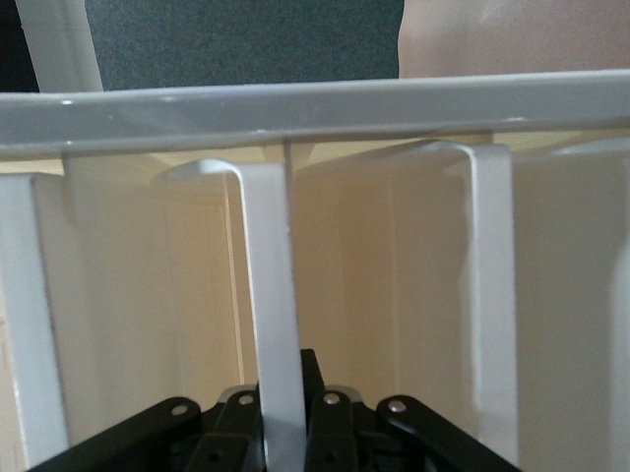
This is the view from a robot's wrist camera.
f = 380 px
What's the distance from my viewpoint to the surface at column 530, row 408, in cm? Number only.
22.3
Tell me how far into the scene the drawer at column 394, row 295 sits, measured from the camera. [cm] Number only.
20.6
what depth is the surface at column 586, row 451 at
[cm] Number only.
19.5
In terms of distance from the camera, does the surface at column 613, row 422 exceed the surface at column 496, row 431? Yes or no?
Yes.
